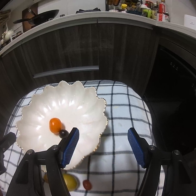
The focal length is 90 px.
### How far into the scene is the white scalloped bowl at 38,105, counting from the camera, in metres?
That's 0.290 metres.

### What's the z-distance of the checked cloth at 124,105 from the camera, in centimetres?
Roughly 30.8 centimetres from the viewpoint.

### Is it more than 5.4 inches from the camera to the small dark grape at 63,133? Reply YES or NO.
YES

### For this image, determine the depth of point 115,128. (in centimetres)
Maybe 25.5 centimetres.

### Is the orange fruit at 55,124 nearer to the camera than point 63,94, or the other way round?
The orange fruit at 55,124, by the look of it.

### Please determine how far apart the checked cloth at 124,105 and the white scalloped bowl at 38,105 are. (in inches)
Around 12.2 inches, point to point.

